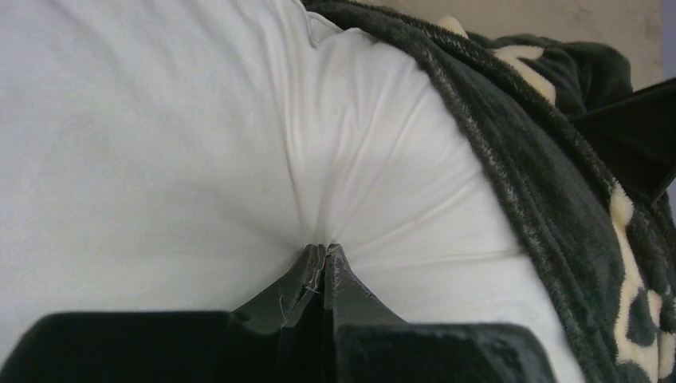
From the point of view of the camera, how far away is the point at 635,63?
55.1cm

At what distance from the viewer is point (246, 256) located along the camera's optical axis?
16.9 cm

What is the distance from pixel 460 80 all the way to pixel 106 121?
0.179m

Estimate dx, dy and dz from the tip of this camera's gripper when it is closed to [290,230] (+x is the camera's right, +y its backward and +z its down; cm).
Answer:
(-1.9, -2.7, -0.7)

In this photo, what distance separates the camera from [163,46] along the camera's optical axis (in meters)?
0.169

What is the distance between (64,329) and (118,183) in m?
0.148

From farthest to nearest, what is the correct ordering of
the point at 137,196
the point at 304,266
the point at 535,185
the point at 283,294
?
the point at 535,185 > the point at 137,196 > the point at 304,266 > the point at 283,294

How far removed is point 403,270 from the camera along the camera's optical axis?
0.173 metres

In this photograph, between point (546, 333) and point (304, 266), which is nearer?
point (304, 266)

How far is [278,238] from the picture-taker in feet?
0.571

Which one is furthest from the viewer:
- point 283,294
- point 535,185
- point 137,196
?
point 535,185

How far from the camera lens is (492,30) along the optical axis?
1.399 feet

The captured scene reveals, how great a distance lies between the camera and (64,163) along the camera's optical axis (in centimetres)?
15.2

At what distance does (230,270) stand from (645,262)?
0.742ft

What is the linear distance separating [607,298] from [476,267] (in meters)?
0.068

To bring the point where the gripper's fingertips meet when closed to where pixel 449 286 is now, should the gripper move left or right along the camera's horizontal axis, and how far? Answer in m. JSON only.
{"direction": "right", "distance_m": 0.060}

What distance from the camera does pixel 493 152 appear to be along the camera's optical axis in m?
0.178

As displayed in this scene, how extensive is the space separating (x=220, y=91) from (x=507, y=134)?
0.496 feet

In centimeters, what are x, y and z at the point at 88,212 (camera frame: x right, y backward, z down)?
(-11.4, -15.2, 0.8)

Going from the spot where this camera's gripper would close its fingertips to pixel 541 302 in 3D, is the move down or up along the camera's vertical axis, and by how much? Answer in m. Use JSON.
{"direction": "down", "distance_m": 0.028}

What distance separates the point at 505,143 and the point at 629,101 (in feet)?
0.293

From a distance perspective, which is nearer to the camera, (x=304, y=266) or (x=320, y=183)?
(x=304, y=266)

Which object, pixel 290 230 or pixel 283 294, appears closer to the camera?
pixel 283 294

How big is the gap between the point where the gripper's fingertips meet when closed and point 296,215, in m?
0.036

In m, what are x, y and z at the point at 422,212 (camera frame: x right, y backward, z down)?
(0.041, -0.177, 0.009)

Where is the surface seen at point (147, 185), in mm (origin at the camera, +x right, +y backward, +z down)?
(-92, -160, -4)

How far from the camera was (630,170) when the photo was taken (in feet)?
0.673
